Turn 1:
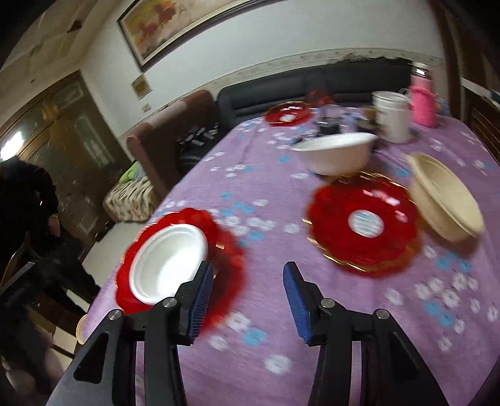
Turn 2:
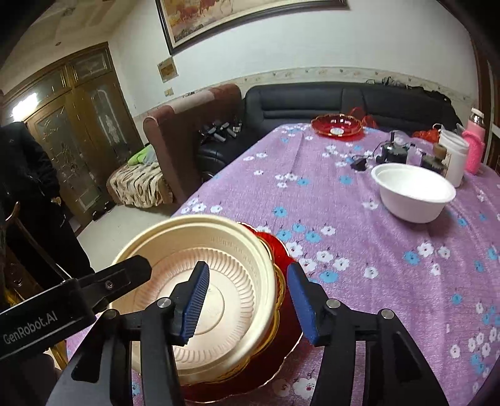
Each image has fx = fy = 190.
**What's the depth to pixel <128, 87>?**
212.7 cm

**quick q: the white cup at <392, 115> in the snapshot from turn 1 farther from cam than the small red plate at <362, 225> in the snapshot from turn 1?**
yes

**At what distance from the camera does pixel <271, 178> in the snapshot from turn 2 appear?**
37.6 cm

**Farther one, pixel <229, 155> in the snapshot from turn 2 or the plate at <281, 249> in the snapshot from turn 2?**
pixel <229, 155> in the snapshot from turn 2

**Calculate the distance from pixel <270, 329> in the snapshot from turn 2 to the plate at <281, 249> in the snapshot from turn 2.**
8.8 cm

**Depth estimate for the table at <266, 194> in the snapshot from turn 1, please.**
34.5 cm

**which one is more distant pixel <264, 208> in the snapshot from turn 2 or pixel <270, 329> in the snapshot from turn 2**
pixel <264, 208> in the snapshot from turn 2

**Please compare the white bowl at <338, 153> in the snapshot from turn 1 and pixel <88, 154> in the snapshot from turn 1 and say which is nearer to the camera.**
the white bowl at <338, 153> in the snapshot from turn 1

